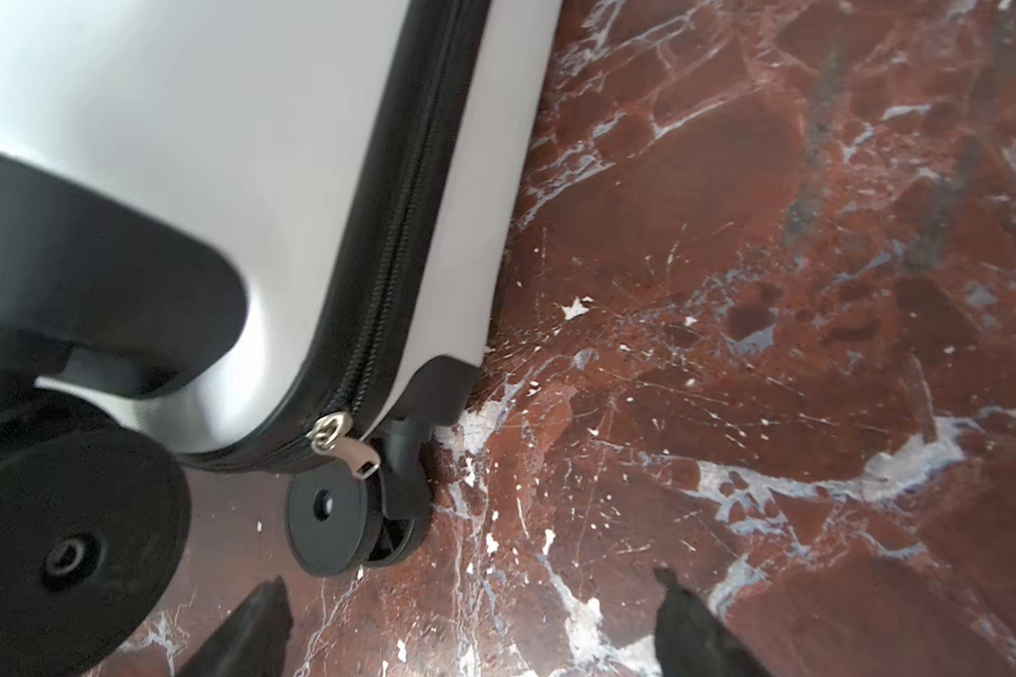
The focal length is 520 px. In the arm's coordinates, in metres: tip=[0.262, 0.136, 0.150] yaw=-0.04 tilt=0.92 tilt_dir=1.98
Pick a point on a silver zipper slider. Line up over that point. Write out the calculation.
Silver zipper slider: at (332, 444)
Spot straight below the gripper: (630, 546)
Offset right in the image: about -0.066 m
Offset up in the image: about 0.033 m
Image right, in the arm's axes = (cos(yaw), sin(yaw)) = (cos(-0.04), sin(-0.04)) = (0.999, -0.040)
Image up, in the arm's axes = (-sin(yaw), cos(yaw)) = (0.040, 0.999)
Move = offset right * image right + offset up * image up = -0.066 * (0.999, -0.040) + 0.033 * (0.040, 0.999) = (-0.065, 0.036) m
New position = tip + move = (0.262, 0.136) + (-0.065, 0.036) = (0.197, 0.172) m
Length of the move = sqrt((-0.065)^2 + 0.036^2) = 0.074 m
Lined up before moving (within 0.02 m)? 0.074 >= 0.02, so no
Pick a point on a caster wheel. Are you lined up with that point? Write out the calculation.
Caster wheel: at (27, 564)
Spot straight below the gripper: (630, 546)
Offset right in the image: about -0.088 m
Offset up in the image: about 0.005 m, ignoring height (the point only appears below the landing spot because of the viewpoint)
Image right, in the arm's axes = (cos(yaw), sin(yaw)) = (cos(-0.04), sin(-0.04)) = (0.999, -0.040)
Image up, in the arm's axes = (-sin(yaw), cos(yaw)) = (0.040, 0.999)
Move = offset right * image right + offset up * image up = -0.088 * (0.999, -0.040) + 0.005 * (0.040, 0.999) = (-0.088, 0.009) m
New position = tip + move = (0.262, 0.136) + (-0.088, 0.009) = (0.174, 0.145) m
Length of the move = sqrt((-0.088)^2 + 0.009^2) = 0.088 m
Lined up (within 0.02 m)? 0.088 >= 0.02, so no
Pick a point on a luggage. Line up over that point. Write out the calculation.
Luggage: at (139, 142)
Spot straight below the gripper: (630, 546)
Offset right in the image: about -0.054 m
Offset up in the image: about 0.086 m
Image right, in the arm's axes = (cos(yaw), sin(yaw)) = (cos(-0.04), sin(-0.04)) = (0.999, -0.040)
Image up, in the arm's axes = (-sin(yaw), cos(yaw)) = (0.040, 0.999)
Move = offset right * image right + offset up * image up = -0.054 * (0.999, -0.040) + 0.086 * (0.040, 0.999) = (-0.051, 0.088) m
New position = tip + move = (0.262, 0.136) + (-0.051, 0.088) = (0.211, 0.224) m
Length of the move = sqrt((-0.051)^2 + 0.088^2) = 0.102 m
Lined up before moving (within 0.02 m)? 0.102 >= 0.02, so no
